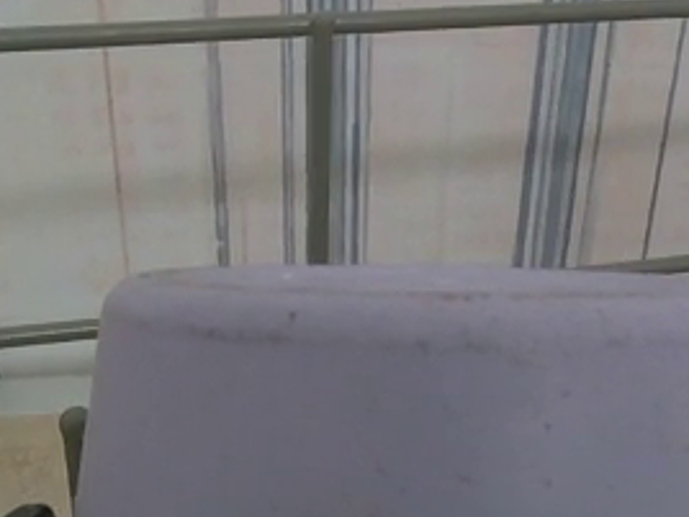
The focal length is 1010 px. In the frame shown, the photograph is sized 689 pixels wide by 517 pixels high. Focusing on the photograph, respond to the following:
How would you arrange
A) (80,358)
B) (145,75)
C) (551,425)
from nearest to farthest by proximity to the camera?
(551,425) < (145,75) < (80,358)

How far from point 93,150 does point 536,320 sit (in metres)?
0.303

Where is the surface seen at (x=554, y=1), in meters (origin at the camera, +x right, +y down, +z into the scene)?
(0.071, -0.087, 0.332)

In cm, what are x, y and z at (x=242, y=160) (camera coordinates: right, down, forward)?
(-3.5, -3.5, 35.4)

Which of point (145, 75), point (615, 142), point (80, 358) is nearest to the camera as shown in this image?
point (145, 75)

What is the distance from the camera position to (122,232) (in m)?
0.365

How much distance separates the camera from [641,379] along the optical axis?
0.065 metres

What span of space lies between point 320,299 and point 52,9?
0.284m

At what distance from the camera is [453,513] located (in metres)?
0.061

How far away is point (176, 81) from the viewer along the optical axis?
0.337m

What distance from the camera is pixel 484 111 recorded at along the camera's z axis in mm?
351

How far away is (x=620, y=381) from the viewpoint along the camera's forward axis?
6.4cm

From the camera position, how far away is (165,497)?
68 mm

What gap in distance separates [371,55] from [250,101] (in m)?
0.044

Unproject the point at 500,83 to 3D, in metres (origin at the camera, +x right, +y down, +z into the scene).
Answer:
(0.055, -0.061, 0.346)

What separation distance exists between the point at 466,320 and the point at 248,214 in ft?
1.003

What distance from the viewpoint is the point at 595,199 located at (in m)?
0.373

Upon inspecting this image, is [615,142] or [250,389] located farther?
[615,142]

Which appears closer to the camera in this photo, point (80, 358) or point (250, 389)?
point (250, 389)

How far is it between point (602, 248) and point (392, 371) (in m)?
0.336

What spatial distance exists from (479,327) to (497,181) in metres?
0.308

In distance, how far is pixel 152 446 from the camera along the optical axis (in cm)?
7.0

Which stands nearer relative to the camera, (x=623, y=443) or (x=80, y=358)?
(x=623, y=443)
